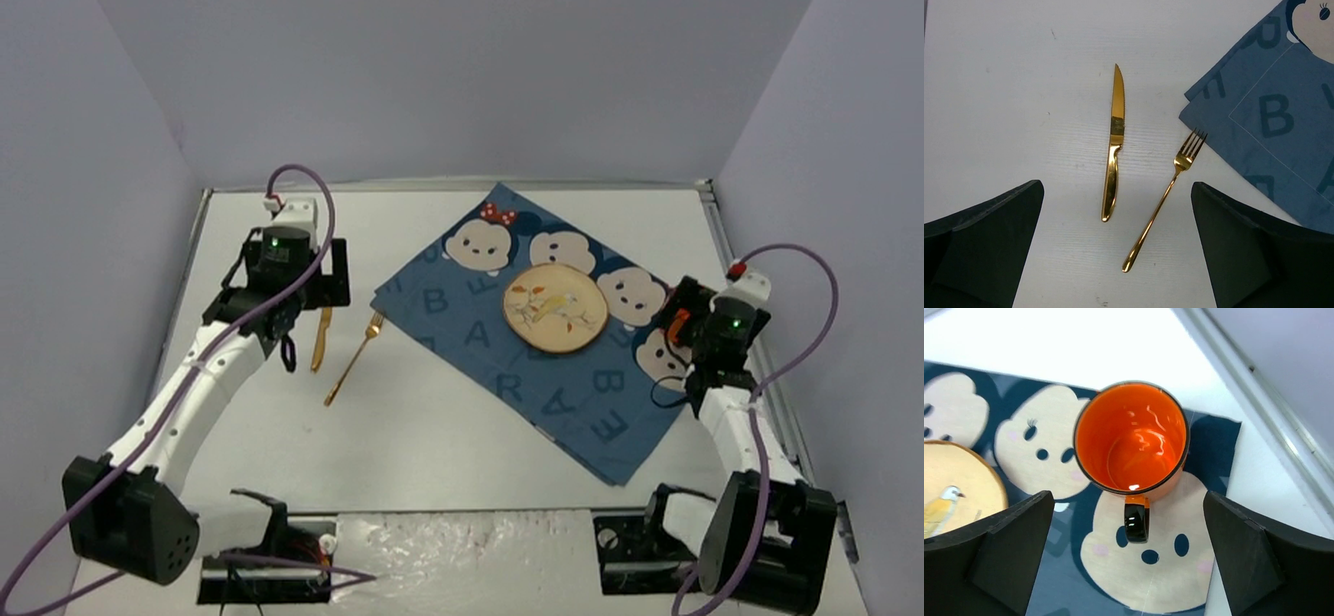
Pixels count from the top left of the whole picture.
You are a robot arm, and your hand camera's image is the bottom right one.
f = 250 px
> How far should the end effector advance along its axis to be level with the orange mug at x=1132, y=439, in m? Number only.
0.105
